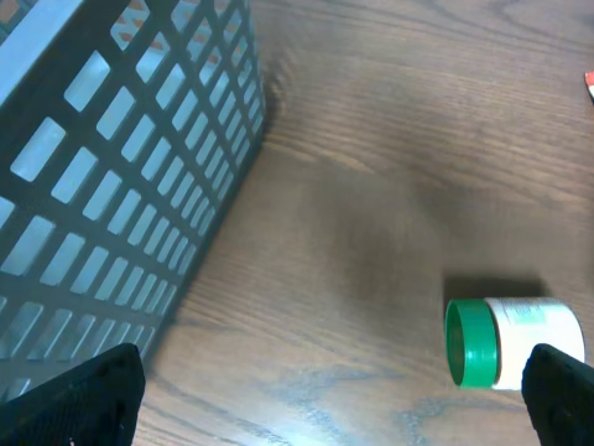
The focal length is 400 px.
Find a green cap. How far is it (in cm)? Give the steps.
Pixel: (470, 332)
Edges: (472, 300), (472, 387)
Size in pixels = 387 - 300 = 87 px
Actual size ~ 6.0 cm
Depth = focal length * actual size / size in pixels = 400 * 6.0 / 87 = 27.6 cm
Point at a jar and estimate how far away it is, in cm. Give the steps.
Pixel: (495, 327)
Edges: (514, 299), (514, 389)
Size in pixels = 389 - 299 = 90 px
Actual size ~ 6.2 cm
Depth = focal length * actual size / size in pixels = 400 * 6.2 / 90 = 27.6 cm
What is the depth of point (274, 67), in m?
0.46
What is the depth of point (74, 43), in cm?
15.9
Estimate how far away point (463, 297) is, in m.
0.36
